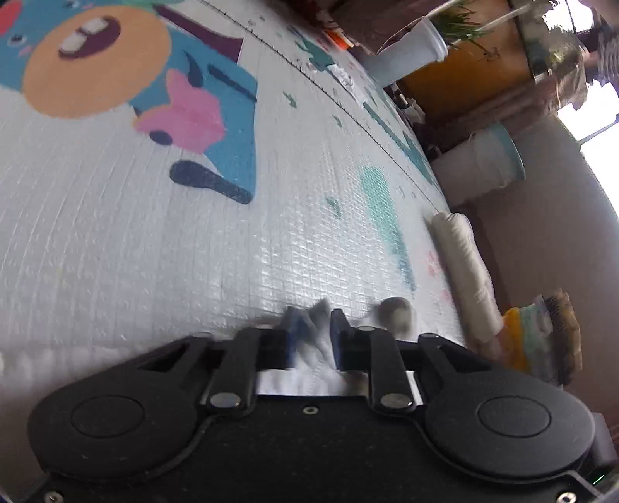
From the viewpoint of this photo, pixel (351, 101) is 542 mm away.
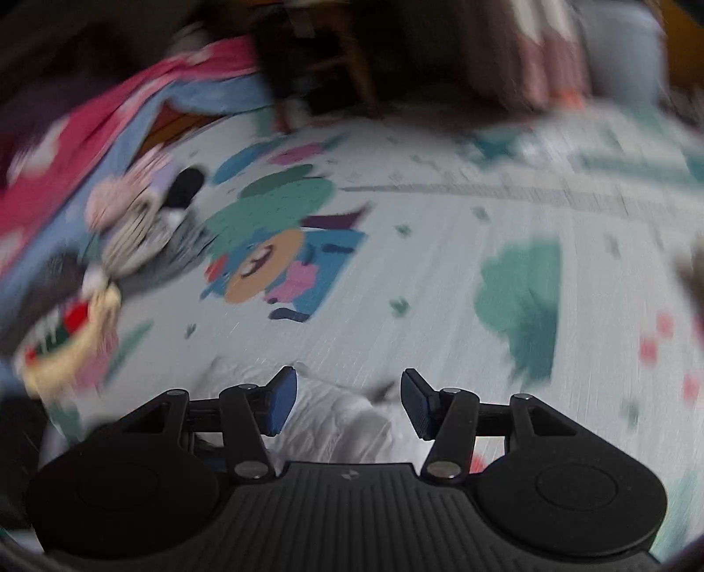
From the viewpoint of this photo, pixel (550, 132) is 548 mm away.
